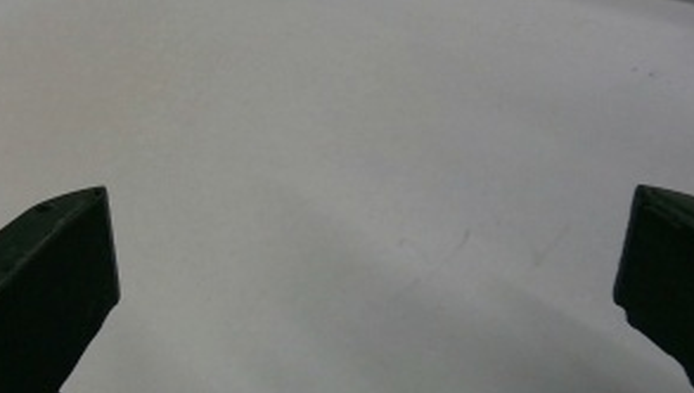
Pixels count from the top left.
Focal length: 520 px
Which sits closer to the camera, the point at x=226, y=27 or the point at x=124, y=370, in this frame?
point at x=124, y=370
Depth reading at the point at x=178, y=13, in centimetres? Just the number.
23.2
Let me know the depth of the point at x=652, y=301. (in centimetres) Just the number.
8.5
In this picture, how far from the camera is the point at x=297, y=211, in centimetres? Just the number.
15.7
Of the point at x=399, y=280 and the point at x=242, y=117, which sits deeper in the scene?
point at x=242, y=117
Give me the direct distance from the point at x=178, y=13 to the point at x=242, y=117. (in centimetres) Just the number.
8.4
